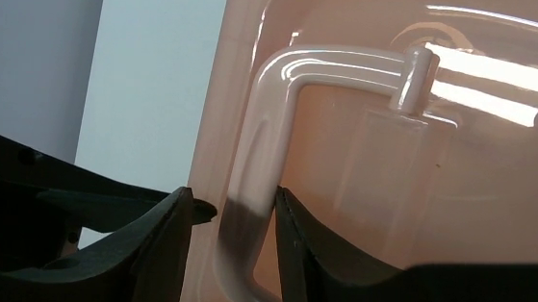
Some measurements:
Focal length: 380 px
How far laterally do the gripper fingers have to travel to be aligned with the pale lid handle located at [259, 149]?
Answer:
right: 1.0 cm
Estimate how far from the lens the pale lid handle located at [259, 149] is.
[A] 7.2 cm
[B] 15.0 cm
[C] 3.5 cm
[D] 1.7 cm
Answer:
B
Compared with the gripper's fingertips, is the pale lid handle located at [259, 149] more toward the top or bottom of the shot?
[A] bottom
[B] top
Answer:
B
